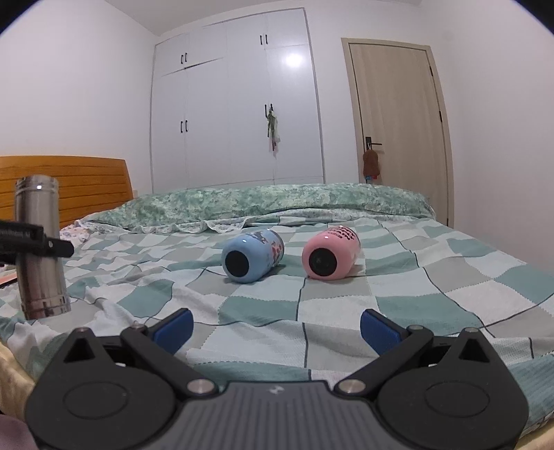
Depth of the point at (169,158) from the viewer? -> roughly 90.4 inches
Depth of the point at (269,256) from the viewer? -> roughly 17.1 inches
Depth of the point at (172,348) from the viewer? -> roughly 4.1 inches
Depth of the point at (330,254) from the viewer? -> roughly 14.9 inches
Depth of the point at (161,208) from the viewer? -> roughly 47.4 inches
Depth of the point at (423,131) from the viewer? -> roughly 73.2 inches
